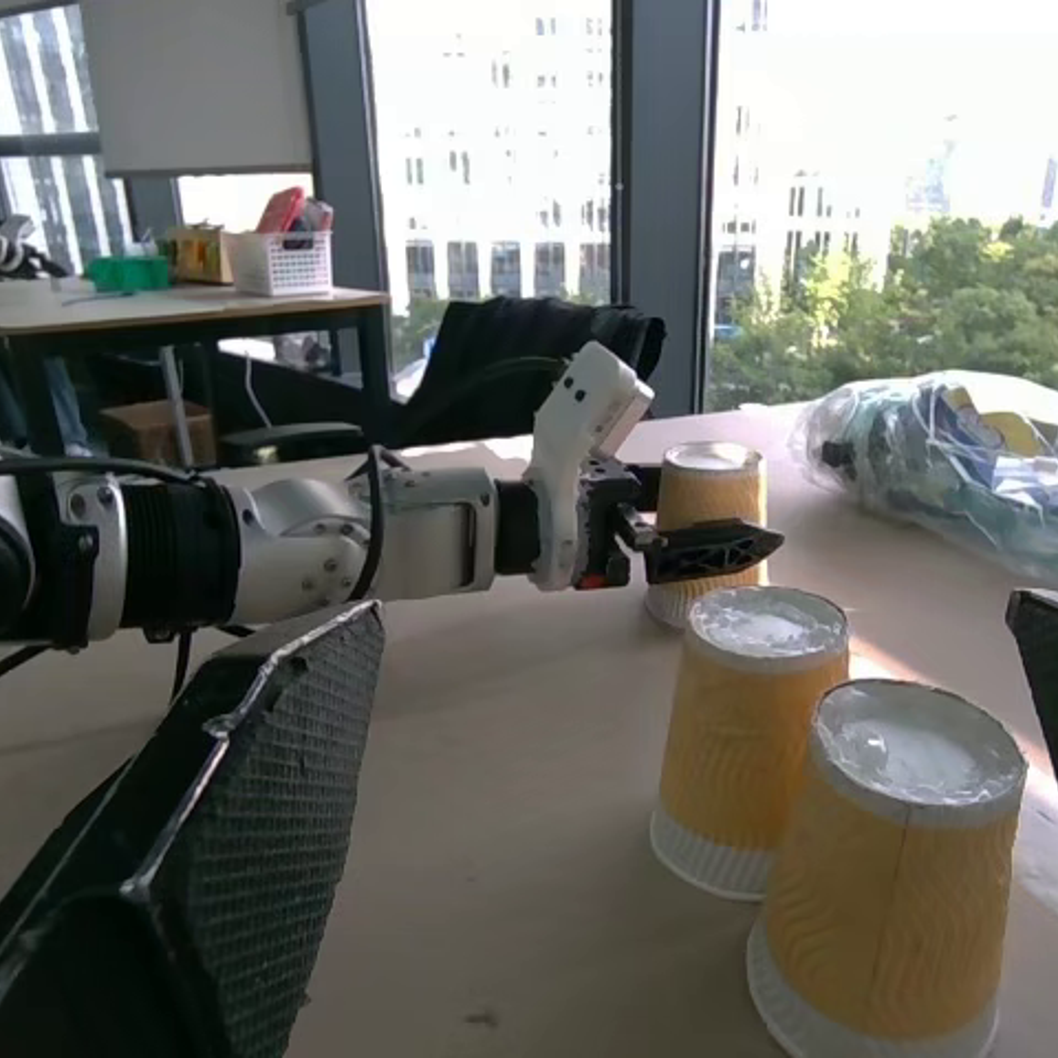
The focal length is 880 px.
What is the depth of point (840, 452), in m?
0.615
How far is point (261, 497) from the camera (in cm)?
35.3
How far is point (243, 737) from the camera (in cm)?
6.8
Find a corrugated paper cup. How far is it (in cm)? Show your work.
Position in the image: (878, 935)
Edge pixels: (778, 861), (1007, 887)
Size in the image = sqrt((1007 - 778)^2 + (887 - 861)^2) = 230 px
Real size: about 5.7 cm
Depth = focal length * real size / size in the image = 880 * 5.7 / 230 = 21.8 cm
